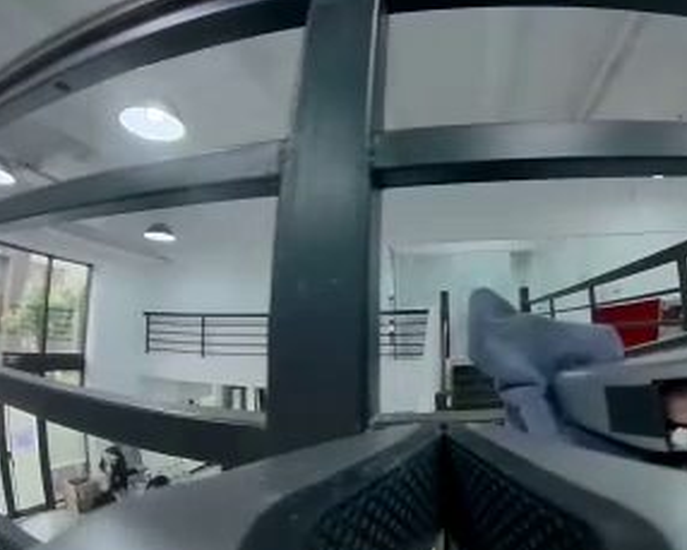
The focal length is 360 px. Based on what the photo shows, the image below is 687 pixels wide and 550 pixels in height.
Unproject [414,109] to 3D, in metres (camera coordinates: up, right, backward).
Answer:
(2.360, 0.928, -4.788)

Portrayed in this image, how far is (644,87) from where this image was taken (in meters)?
3.126

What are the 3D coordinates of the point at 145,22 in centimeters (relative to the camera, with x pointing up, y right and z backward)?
(25.0, -21.9, -32.4)

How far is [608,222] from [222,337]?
25.844ft

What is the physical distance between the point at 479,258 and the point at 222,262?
18.559 feet

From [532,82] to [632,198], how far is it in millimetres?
3423

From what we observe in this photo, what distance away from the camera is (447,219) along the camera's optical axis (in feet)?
21.232

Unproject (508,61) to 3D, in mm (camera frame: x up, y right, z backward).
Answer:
(2538, 1822, -3535)

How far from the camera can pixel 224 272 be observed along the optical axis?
7.890 m

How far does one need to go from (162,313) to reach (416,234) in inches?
229.23

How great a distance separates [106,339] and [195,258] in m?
2.514

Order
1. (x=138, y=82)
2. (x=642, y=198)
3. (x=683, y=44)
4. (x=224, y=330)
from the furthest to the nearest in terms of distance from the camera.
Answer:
1. (x=224, y=330)
2. (x=642, y=198)
3. (x=138, y=82)
4. (x=683, y=44)

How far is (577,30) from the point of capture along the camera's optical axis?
2788mm

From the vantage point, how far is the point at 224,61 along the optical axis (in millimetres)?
3943

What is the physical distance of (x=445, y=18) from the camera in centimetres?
308.3

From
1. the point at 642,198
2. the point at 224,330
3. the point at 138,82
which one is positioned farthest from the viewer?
the point at 224,330

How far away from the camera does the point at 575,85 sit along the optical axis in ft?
12.012

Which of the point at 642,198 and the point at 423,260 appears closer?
the point at 642,198

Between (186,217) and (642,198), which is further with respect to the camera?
(186,217)

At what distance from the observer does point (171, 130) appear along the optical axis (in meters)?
2.863

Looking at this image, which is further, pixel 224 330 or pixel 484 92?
pixel 224 330

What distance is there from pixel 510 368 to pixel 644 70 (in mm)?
4874

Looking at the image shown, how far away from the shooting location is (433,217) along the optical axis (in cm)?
655.8
